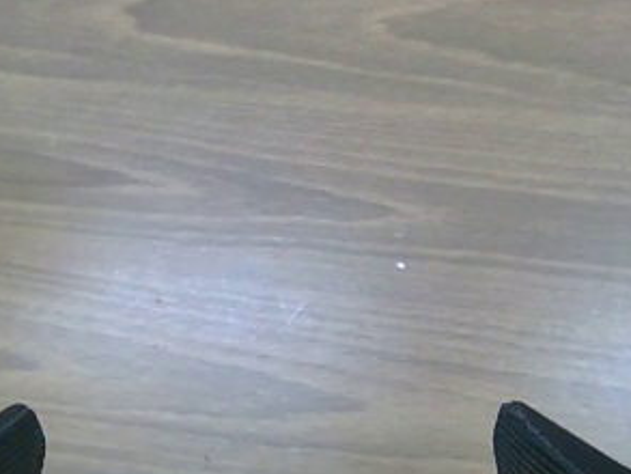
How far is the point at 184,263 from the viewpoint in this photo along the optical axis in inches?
13.04

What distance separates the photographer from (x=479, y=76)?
1.052 feet

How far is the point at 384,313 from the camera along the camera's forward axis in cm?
31.2

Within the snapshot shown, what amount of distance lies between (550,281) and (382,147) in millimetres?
79

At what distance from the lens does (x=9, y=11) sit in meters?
0.368

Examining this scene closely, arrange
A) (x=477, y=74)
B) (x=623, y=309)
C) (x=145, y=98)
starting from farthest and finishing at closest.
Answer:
(x=145, y=98), (x=477, y=74), (x=623, y=309)

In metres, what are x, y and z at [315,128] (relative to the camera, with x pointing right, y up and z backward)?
(0.000, 0.041, -0.330)

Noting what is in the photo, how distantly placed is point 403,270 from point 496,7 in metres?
0.104

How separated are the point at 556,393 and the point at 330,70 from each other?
0.484 feet

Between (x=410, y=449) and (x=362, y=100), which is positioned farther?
(x=362, y=100)

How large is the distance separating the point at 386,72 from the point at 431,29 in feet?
0.076

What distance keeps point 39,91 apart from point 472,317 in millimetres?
201

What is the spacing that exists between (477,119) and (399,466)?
0.130 metres

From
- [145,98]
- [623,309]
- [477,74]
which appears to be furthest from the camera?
[145,98]

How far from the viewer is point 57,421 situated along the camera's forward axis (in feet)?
1.084

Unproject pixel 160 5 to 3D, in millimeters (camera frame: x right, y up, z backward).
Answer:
(-64, 94, -353)

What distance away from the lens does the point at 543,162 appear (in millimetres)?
310

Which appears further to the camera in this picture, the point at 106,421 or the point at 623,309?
the point at 106,421

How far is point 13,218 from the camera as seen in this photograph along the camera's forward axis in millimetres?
350

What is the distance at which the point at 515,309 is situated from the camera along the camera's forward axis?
0.302 meters

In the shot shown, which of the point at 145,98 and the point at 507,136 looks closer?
the point at 507,136

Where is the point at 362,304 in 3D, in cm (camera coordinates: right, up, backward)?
(1.7, -2.5, -31.4)

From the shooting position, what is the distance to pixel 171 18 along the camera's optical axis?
351mm
